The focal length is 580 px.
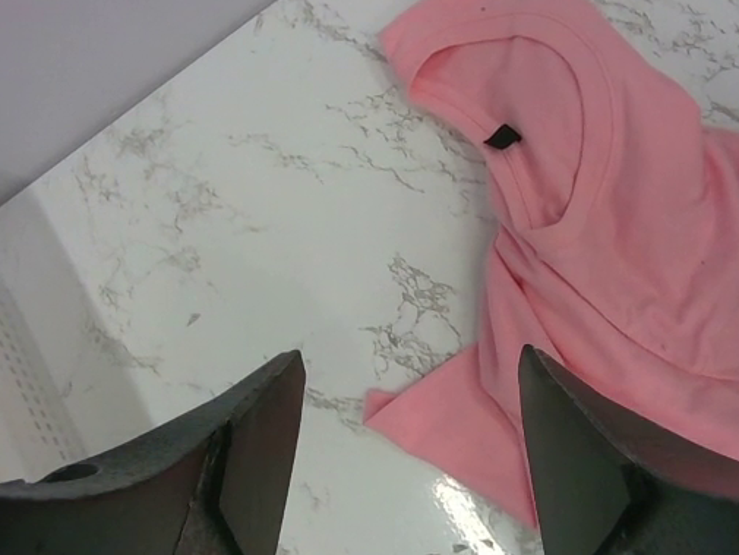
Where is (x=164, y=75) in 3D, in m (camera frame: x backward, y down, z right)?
(-0.453, -0.154, -0.156)

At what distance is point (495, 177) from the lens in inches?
13.97

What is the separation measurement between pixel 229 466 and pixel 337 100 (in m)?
0.360

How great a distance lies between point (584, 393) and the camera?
0.110 metres

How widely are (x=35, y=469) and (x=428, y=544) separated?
23.5cm

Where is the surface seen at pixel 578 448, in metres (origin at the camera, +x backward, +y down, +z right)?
(-0.095, 0.029, 0.036)

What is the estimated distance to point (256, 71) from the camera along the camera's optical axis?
437 millimetres

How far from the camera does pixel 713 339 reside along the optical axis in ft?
1.072

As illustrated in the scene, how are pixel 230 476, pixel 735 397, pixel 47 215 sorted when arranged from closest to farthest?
pixel 230 476, pixel 735 397, pixel 47 215

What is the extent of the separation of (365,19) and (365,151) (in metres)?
0.101

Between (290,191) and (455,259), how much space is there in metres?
0.129

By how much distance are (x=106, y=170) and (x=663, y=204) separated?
0.399 m

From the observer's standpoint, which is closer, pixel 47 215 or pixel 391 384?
pixel 391 384

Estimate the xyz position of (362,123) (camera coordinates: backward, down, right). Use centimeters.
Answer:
(-40.9, -10.8, -0.5)

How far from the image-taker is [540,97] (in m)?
0.354

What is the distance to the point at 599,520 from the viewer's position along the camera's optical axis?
8.4 centimetres

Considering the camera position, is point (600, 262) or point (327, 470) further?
point (327, 470)

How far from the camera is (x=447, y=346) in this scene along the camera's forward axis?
1.207 ft

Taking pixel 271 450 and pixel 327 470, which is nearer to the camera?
pixel 271 450

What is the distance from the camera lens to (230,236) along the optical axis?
420 millimetres

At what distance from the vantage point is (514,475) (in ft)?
1.104

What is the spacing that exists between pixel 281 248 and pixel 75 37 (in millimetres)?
187

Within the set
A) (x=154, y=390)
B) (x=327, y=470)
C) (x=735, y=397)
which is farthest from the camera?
(x=154, y=390)
